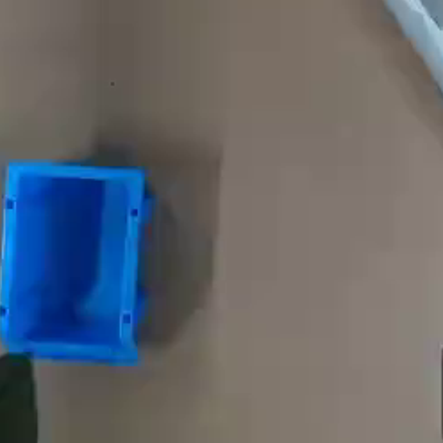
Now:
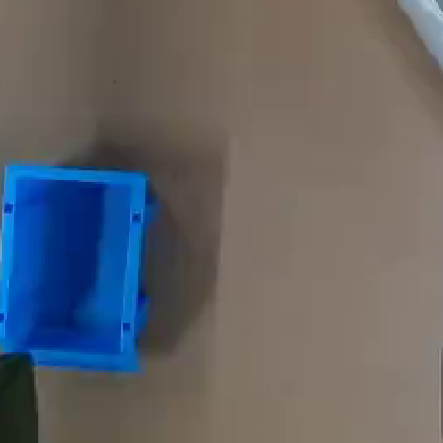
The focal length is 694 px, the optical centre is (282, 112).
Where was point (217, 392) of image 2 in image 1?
[214, 383]
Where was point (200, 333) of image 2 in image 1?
[198, 326]
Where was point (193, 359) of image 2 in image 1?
[191, 352]
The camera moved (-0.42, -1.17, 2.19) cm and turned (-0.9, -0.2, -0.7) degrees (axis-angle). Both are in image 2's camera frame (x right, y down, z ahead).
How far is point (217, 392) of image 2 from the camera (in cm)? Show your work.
Same point in image 1: (214, 383)
Lens distortion: small
Corrected for the turn = (214, 383) rotated by (0.9, 0.2, 0.7) degrees = (214, 370)
Disparity in y = 370 − 392 = -22 px
Pixels from centre = 370 − 112 = 258 px
Depth = (focal length × move down − pixels from centre × move ahead) / disparity = (694 × (-1.17) − 258 × 2.19) / (-22) = (-811.98 − 565.02) / (-22) = -1377 / (-22) = 62.6 cm
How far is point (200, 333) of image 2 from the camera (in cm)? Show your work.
Same point in image 1: (198, 326)
Lens distortion: small
Corrected for the turn = (198, 326) rotated by (0.9, 0.2, 0.7) degrees = (198, 313)
Disparity in y = 313 − 333 = -20 px
Pixels from centre = 313 − 112 = 201 px
Depth = (focal length × move down − pixels from centre × move ahead) / disparity = (694 × (-1.17) − 201 × 2.19) / (-20) = (-811.98 − 440.19) / (-20) = -1252.17 / (-20) = 62.6 cm
